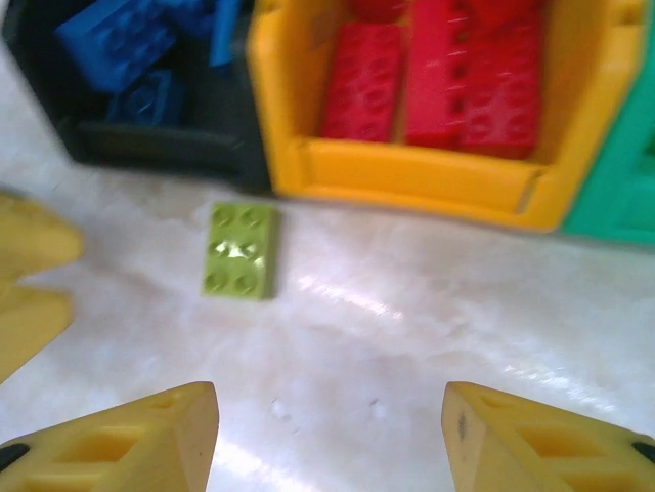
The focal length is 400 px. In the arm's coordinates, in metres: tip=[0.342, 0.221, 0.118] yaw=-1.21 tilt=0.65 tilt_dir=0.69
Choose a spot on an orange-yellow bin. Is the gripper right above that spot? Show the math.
Orange-yellow bin: pixel (595, 36)
Going straight down, the gripper lands at: (381, 356)
Offset right in the picture ≈ 0.078 m
Offset up in the picture ≈ 0.104 m
Picture right, in the arm's axes = (cos(yaw), sin(yaw)) = (cos(-1.21), sin(-1.21)) = (0.353, -0.936)
Picture up, in the arm's axes = (-sin(yaw), cos(yaw)) = (0.936, 0.353)
Move = offset right * picture right + offset up * picture up = 0.078 * (0.353, -0.936) + 0.104 * (0.936, 0.353) = (0.125, -0.036) m
Target = tip + move = (0.342, 0.221) + (0.125, -0.036) = (0.467, 0.185) m
Distance to move = sqrt(0.125^2 + (-0.036)^2) = 0.130 m
Lined up (within 0.02 m)? 0.130 >= 0.02, so no
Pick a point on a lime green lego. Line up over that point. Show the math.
Lime green lego: pixel (242, 250)
Going straight down, the gripper lands at: (381, 356)
Offset right in the picture ≈ -0.065 m
Offset up in the picture ≈ 0.051 m
Picture right, in the arm's axes = (cos(yaw), sin(yaw)) = (cos(-1.21), sin(-1.21)) = (0.353, -0.936)
Picture up, in the arm's axes = (-sin(yaw), cos(yaw)) = (0.936, 0.353)
Move = offset right * picture right + offset up * picture up = -0.065 * (0.353, -0.936) + 0.051 * (0.936, 0.353) = (0.025, 0.079) m
Target = tip + move = (0.342, 0.221) + (0.025, 0.079) = (0.367, 0.300) m
Distance to move = sqrt(0.025^2 + 0.079^2) = 0.083 m
Lined up already (within 0.02 m)? 0.083 >= 0.02, so no
